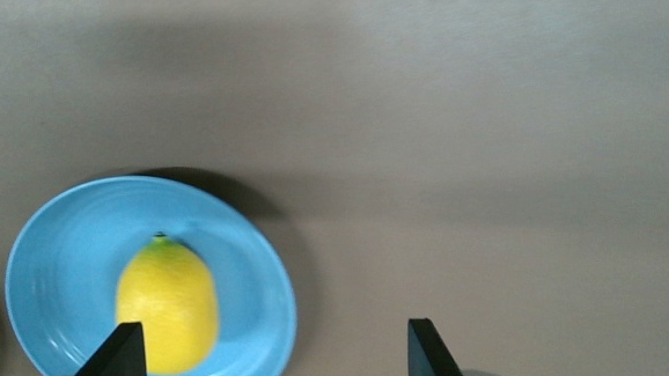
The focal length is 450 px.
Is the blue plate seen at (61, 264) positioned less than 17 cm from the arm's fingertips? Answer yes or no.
no

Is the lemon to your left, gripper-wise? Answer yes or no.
yes

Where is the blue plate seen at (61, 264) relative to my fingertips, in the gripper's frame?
left by 16.0 cm; down by 2.9 cm; forward by 14.8 cm

